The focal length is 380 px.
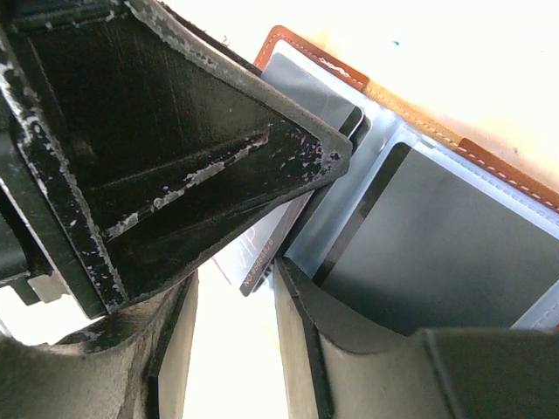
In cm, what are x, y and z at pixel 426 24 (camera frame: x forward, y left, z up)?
(12.7, -4.8, 6.0)

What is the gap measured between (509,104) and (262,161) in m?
0.072

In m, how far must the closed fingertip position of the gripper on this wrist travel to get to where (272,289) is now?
0.020

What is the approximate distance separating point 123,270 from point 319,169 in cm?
6.2

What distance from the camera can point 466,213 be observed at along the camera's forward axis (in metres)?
0.101

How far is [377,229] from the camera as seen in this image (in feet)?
0.385

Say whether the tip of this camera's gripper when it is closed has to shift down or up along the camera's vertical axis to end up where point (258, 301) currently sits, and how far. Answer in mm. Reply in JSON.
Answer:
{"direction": "down", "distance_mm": 19}

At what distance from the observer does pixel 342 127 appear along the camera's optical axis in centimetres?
12.3

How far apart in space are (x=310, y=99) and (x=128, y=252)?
8.3 cm

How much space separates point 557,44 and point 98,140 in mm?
118

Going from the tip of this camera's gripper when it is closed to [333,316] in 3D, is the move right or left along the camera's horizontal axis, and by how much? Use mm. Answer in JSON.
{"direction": "right", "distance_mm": 29}

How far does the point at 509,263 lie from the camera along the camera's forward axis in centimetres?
9.6

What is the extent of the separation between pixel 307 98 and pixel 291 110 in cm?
4.6

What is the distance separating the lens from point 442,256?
0.346 ft

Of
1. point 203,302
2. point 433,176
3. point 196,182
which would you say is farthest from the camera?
point 203,302

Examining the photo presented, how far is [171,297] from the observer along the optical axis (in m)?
0.101

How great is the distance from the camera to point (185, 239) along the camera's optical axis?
0.096 m

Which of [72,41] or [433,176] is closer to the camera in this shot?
[72,41]

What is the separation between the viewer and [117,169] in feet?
0.251

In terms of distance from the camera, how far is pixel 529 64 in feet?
0.358

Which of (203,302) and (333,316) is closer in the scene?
(333,316)

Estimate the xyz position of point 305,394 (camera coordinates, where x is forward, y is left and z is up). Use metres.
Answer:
(0.080, -0.005, -0.039)

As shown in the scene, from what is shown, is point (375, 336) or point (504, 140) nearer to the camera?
point (375, 336)

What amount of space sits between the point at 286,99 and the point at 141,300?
0.060 metres

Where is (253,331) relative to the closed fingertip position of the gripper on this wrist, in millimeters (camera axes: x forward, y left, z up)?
(20, -5, -33)

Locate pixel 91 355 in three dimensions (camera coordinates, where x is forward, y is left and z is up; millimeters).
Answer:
(43, 22, -17)

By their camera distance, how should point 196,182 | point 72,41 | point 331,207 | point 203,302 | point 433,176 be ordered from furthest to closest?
point 203,302, point 331,207, point 433,176, point 196,182, point 72,41
